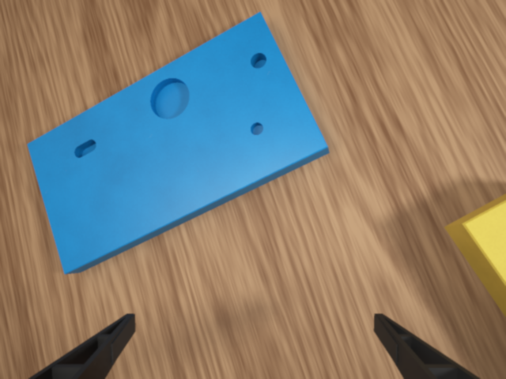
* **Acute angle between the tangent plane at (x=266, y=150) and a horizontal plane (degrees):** 0
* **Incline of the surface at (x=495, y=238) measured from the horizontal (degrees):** 0
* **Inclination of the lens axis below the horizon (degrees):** 73
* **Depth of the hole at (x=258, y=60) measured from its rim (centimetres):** 1
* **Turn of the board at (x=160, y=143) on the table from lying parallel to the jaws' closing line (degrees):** 23
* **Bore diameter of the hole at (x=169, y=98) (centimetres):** 3
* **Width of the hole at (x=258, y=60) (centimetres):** 1
